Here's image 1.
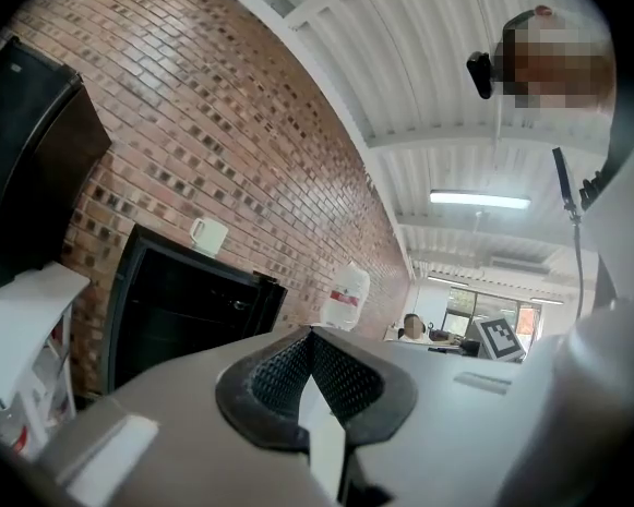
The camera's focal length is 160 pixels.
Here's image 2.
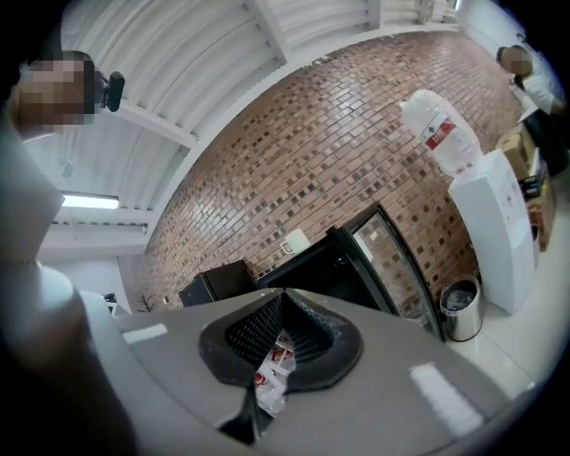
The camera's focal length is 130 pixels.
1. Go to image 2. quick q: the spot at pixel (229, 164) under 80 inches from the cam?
Yes
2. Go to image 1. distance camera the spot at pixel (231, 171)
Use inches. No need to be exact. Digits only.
26
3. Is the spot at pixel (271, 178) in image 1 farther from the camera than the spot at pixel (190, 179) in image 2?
No
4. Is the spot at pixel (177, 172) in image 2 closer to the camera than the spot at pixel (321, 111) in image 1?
No
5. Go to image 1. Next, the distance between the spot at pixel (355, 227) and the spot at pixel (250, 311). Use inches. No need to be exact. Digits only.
54
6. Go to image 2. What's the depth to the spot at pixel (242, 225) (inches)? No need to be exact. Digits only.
40
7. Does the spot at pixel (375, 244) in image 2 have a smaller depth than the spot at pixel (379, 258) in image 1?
Yes
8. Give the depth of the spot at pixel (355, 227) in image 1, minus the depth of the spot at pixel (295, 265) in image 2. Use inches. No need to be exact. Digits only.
46
